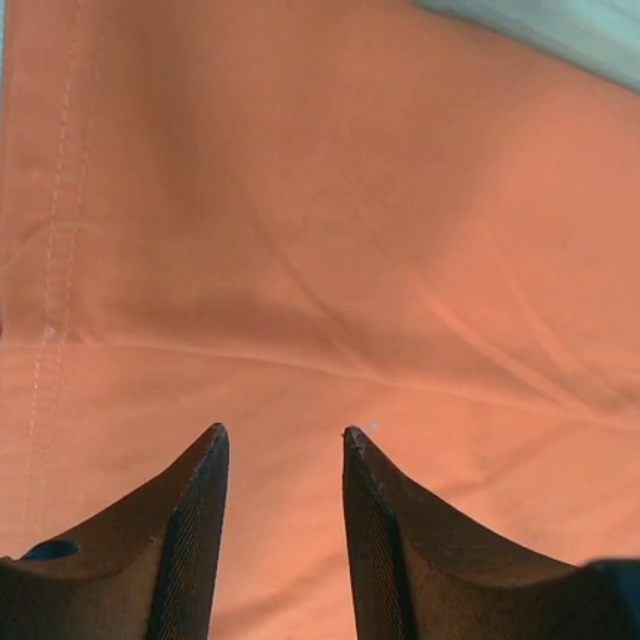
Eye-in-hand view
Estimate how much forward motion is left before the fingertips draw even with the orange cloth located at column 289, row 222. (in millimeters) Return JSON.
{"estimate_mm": 63}

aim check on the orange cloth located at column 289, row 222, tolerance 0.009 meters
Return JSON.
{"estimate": false}

